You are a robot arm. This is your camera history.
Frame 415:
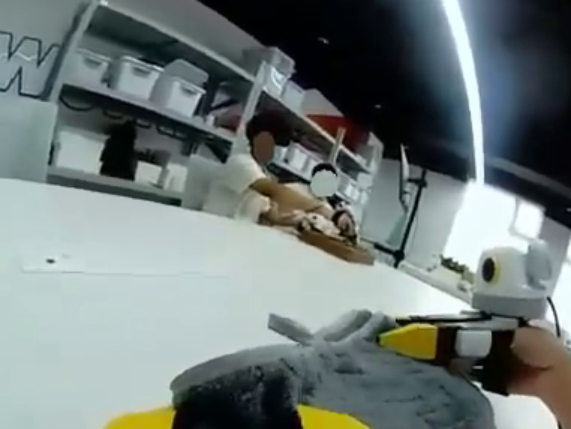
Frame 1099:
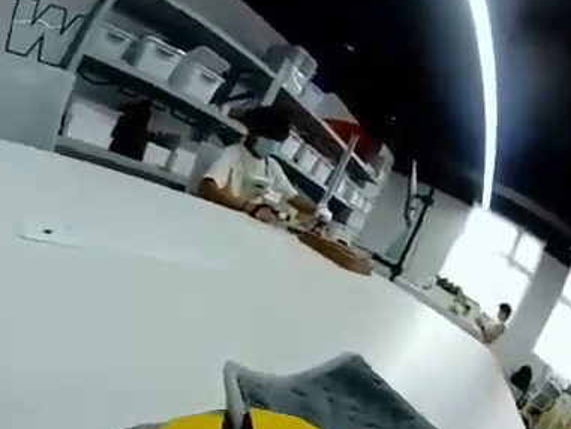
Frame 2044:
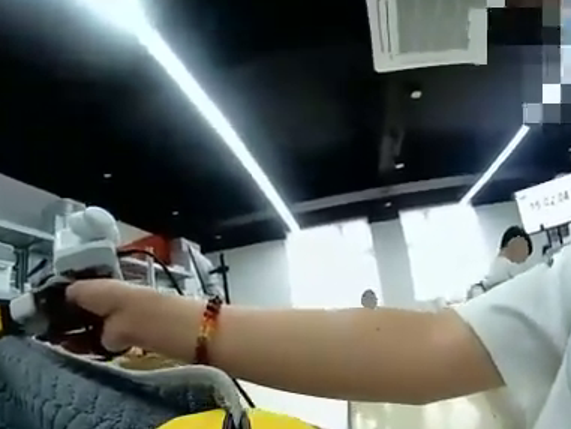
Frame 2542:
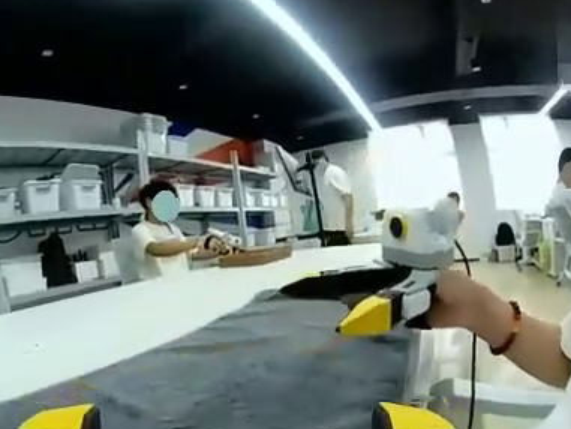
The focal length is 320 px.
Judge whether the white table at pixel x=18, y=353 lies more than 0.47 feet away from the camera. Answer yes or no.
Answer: yes
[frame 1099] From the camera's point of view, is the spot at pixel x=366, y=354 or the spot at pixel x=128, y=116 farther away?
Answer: spot at pixel x=128, y=116
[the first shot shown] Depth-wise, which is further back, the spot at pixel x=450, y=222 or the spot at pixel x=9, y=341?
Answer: spot at pixel x=450, y=222
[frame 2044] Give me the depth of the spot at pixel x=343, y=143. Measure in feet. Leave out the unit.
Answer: 11.7
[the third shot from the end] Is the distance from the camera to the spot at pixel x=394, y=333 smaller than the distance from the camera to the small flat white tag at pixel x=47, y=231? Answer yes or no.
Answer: no
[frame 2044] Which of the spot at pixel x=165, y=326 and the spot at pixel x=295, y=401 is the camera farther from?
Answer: spot at pixel x=295, y=401
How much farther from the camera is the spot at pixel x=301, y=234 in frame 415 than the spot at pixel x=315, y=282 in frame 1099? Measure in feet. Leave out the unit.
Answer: 2.5
